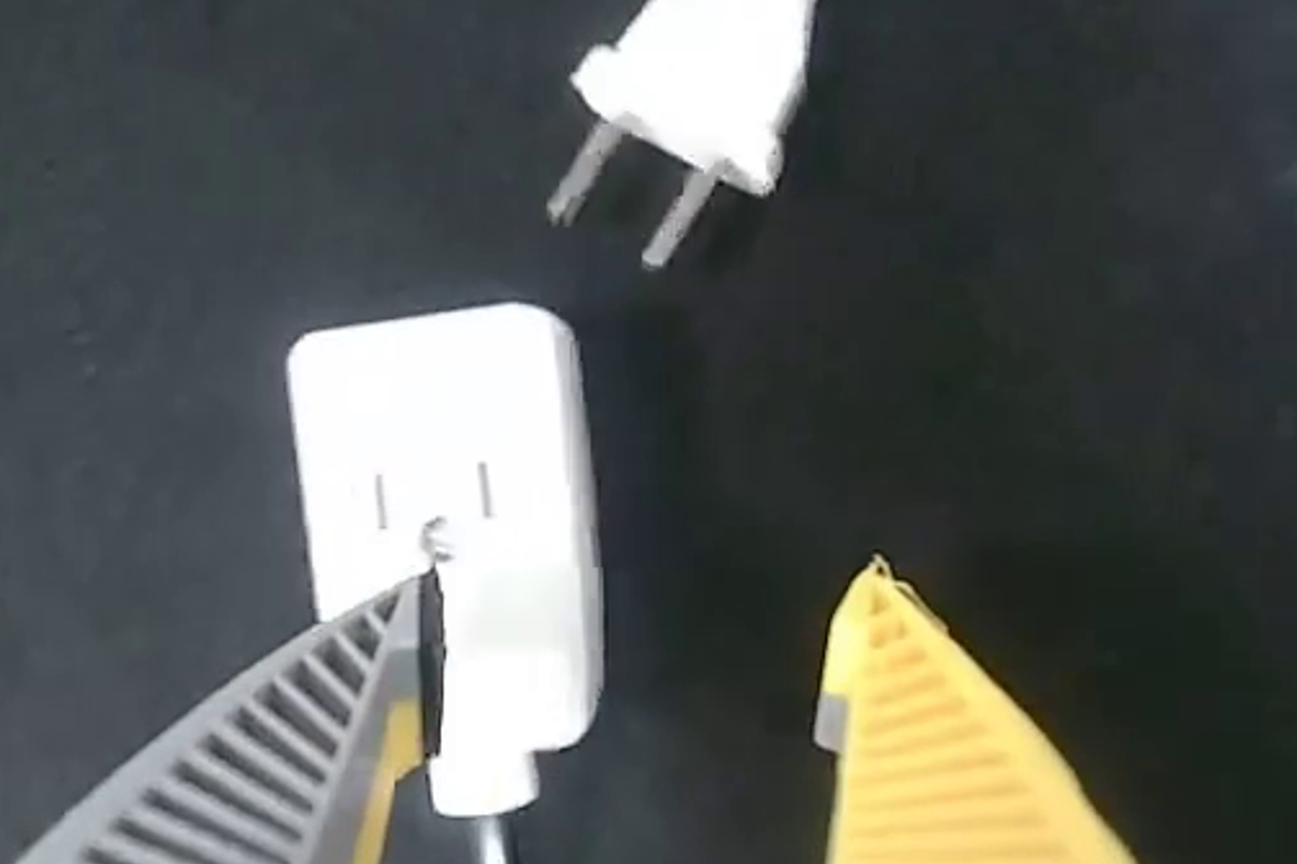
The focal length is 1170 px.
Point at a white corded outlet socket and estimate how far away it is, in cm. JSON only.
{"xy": [442, 424], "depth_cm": 13.5}
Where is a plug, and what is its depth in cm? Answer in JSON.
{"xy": [700, 81], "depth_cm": 13.5}
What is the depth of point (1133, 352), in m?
0.139
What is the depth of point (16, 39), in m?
0.166
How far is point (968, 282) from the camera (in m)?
0.142
